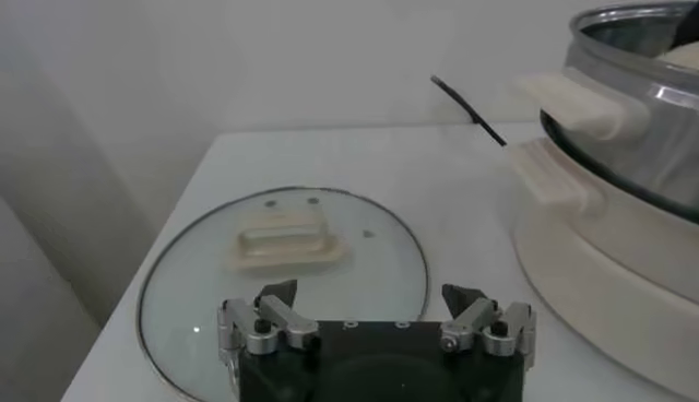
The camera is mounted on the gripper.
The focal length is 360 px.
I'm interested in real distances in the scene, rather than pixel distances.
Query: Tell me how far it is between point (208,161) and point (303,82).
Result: 0.192 meters
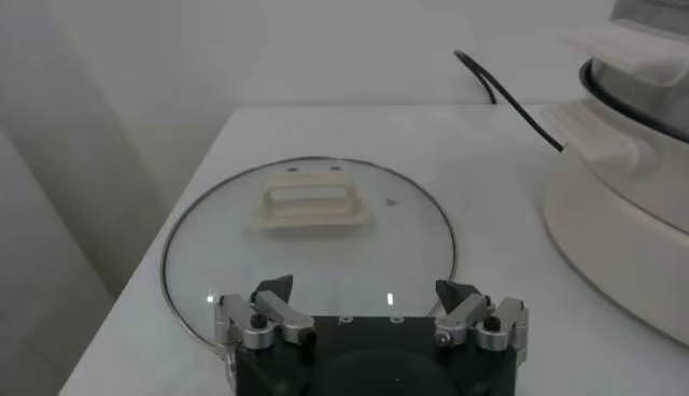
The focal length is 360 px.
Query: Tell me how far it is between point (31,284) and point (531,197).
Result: 0.699 meters
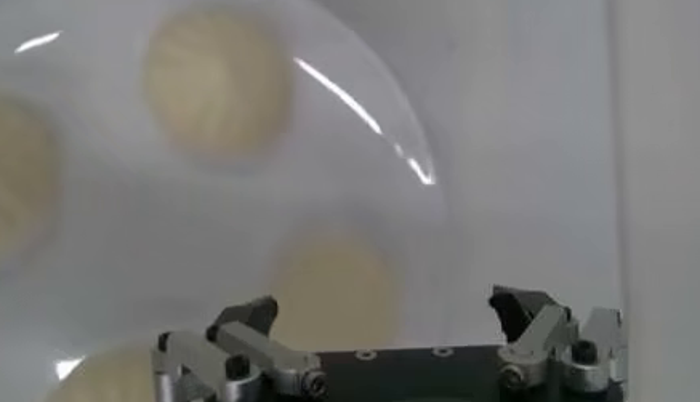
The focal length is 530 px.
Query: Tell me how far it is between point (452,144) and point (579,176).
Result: 0.116 meters
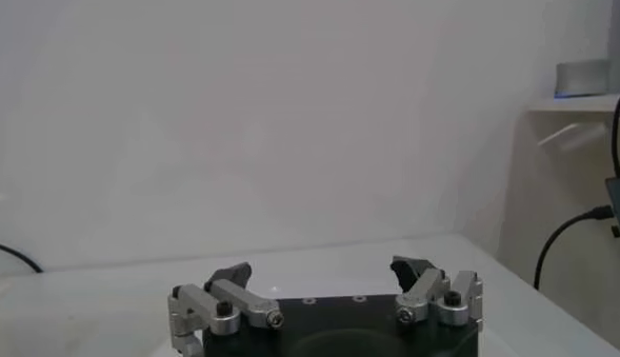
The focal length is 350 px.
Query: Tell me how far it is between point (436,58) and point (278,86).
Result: 0.247 meters
